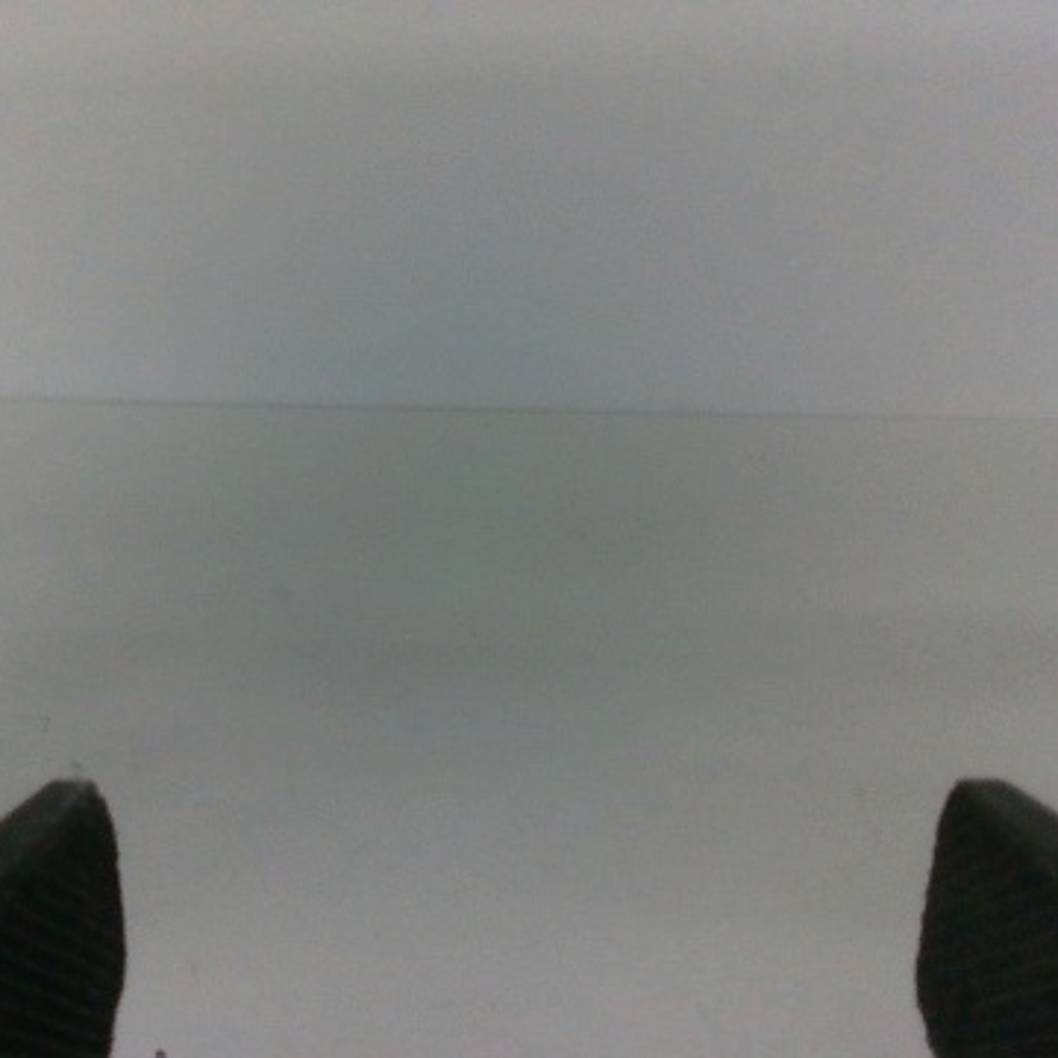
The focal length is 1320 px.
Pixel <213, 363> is 2.4cm above the table.
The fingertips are 27.2cm off the table.
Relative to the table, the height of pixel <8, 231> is 9.7cm.
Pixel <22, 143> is 14.0cm above the table.
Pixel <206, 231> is 9.6cm above the table.
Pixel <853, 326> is 4.7cm above the table.
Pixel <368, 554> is 0.0cm above the table.
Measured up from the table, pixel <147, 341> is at 3.7cm.
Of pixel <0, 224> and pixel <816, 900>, pixel <816, 900> is lower.
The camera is 37.3cm above the table.
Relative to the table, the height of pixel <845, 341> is 3.9cm.
